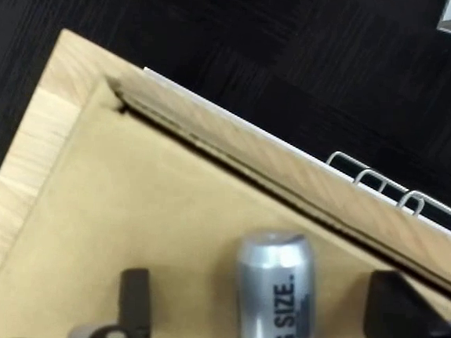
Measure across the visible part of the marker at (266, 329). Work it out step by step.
True size ~ 1.9 cm
Edge pixels: (240, 329), (313, 329)
Size in pixels = 313 - 240 = 73 px
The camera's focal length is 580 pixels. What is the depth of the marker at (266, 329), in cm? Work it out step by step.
Distance from the camera = focal length * true size / size in pixels = 580 * 1.9 / 73 = 15.1 cm
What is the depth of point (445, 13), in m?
1.055
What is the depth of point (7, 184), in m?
0.243
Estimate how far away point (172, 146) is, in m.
0.158
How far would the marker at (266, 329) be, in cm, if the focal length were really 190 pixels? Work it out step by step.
Distance from the camera = focal length * true size / size in pixels = 190 * 1.9 / 73 = 4.9 cm
